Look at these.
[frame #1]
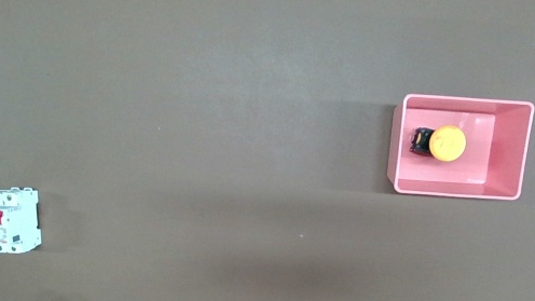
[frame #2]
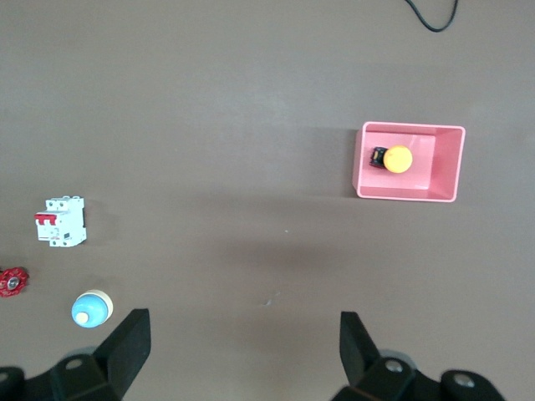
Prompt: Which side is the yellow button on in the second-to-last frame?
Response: right

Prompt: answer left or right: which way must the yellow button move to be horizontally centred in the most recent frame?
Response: left

